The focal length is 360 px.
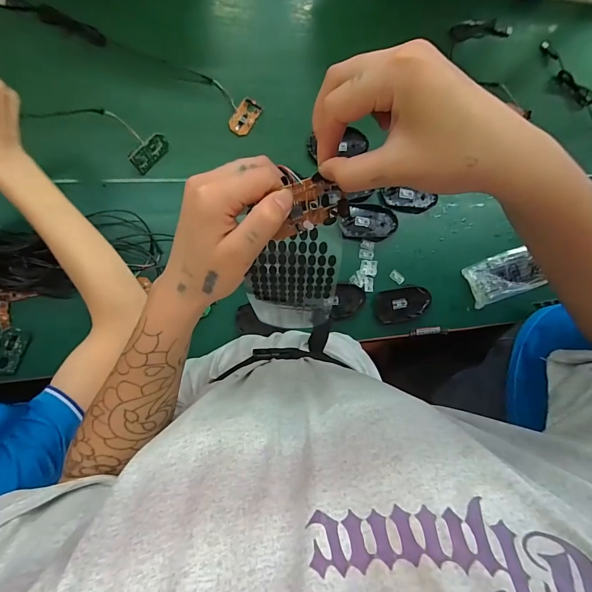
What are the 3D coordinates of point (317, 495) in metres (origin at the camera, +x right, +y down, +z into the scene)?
(0.011, 0.103, 0.185)

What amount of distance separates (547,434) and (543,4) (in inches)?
40.53

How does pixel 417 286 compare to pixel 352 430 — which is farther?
pixel 417 286

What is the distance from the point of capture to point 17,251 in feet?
1.710

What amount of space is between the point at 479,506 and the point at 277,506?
0.102m

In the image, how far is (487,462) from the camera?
0.670ft

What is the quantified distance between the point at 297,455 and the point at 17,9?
78.9cm

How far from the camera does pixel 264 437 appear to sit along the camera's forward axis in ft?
0.773

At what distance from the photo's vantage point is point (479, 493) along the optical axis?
18.7cm

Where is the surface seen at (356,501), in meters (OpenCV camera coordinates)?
(0.031, 0.107, 0.187)

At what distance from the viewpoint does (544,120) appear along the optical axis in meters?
0.887

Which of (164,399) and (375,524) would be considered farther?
(164,399)

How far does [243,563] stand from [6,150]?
1.483 ft

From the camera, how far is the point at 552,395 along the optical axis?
0.996ft

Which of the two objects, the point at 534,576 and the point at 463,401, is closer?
the point at 534,576

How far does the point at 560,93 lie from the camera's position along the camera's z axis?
846 millimetres

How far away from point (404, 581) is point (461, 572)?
25 millimetres

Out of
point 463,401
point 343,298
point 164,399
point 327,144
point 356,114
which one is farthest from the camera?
point 463,401

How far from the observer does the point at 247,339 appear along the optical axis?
470 millimetres

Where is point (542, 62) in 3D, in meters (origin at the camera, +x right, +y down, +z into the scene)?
(0.577, -0.546, 0.840)

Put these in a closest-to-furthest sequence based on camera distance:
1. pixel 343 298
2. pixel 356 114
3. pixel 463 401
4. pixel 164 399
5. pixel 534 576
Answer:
1. pixel 534 576
2. pixel 356 114
3. pixel 164 399
4. pixel 343 298
5. pixel 463 401

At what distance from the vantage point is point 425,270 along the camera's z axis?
2.289 feet

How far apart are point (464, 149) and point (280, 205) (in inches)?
4.32
